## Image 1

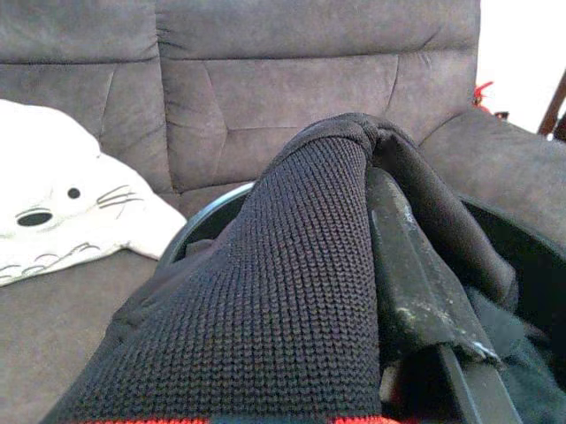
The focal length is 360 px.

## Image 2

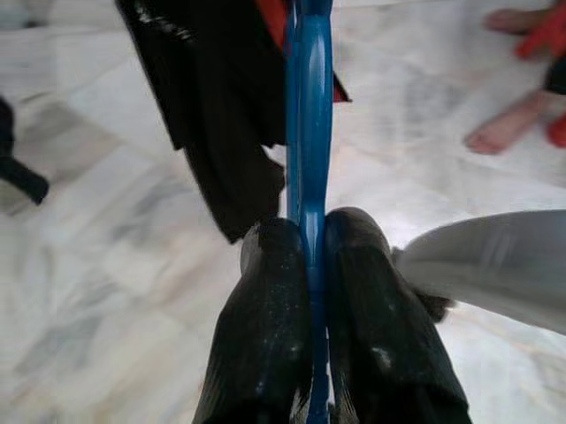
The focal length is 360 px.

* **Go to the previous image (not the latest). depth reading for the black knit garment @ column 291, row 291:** 56 mm
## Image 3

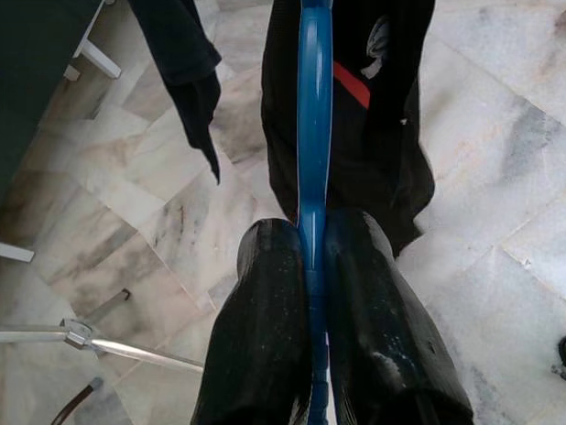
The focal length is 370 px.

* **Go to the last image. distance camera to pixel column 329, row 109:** 94 mm
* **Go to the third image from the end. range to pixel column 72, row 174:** 566 mm
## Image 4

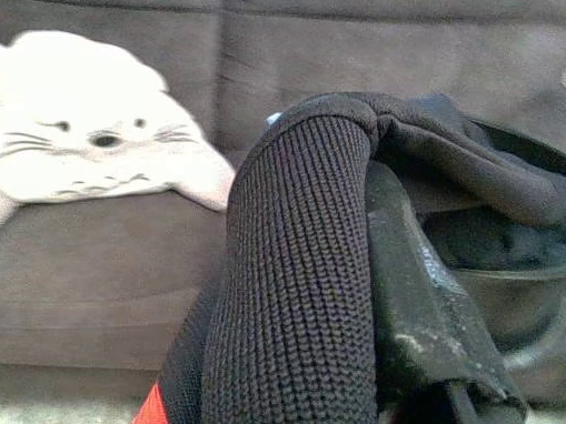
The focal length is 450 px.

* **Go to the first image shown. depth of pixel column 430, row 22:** 942 mm
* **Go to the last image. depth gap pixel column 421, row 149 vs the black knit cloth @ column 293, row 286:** 39 mm
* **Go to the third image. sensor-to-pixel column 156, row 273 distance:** 1038 mm
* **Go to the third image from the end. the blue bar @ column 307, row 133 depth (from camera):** 91 mm
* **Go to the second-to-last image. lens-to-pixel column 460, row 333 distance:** 726 mm
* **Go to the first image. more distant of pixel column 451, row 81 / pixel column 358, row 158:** pixel column 451, row 81
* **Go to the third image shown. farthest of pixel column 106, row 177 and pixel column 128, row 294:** pixel column 106, row 177
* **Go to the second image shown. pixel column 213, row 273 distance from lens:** 837 mm
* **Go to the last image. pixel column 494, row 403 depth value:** 71 mm
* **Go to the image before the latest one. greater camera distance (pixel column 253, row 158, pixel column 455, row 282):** pixel column 253, row 158
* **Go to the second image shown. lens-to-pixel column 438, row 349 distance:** 62 mm
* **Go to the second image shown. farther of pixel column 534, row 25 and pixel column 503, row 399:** pixel column 534, row 25
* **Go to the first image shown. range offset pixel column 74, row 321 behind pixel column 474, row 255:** 441 mm
